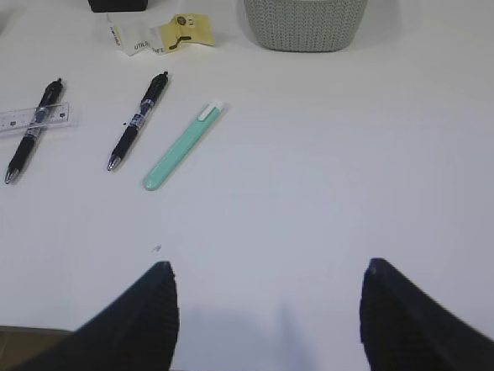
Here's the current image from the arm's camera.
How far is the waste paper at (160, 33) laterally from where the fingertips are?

Left: 4.7 inches

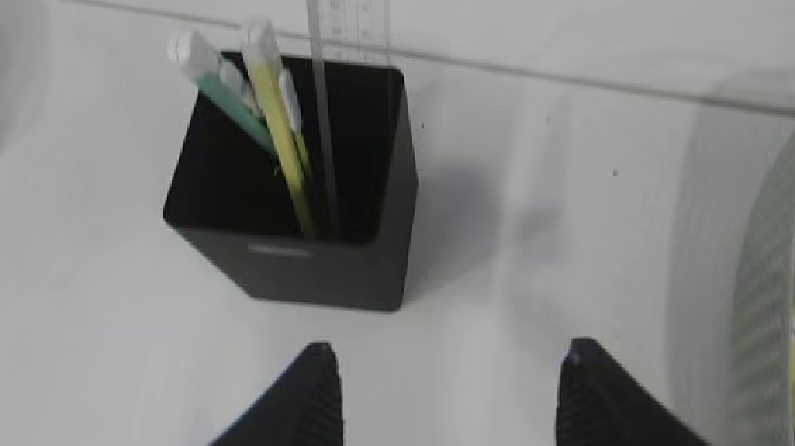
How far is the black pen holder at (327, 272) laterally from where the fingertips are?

Left: 1.7 inches

